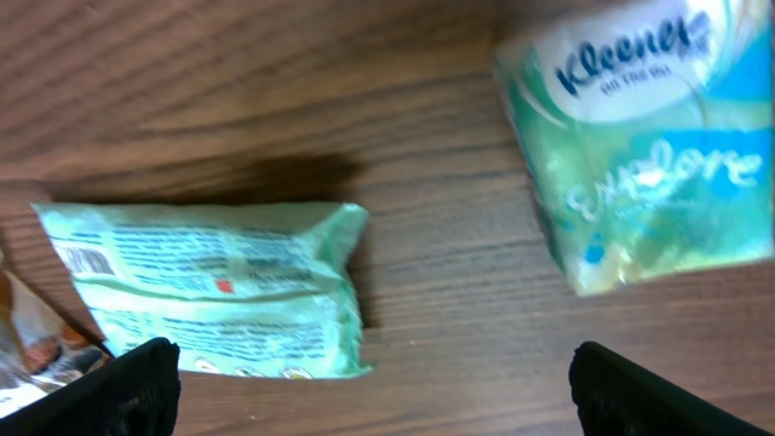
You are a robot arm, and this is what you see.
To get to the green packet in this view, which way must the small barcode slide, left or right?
right
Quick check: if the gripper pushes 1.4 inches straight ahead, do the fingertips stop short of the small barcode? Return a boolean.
true
